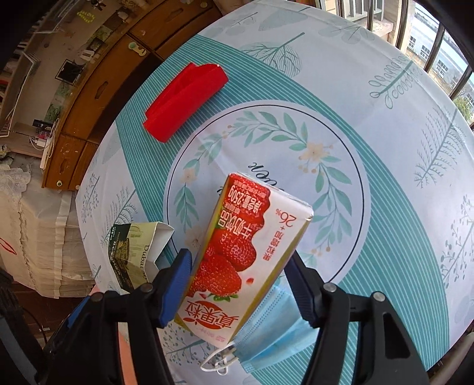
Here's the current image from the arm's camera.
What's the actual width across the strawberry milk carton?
50 mm.
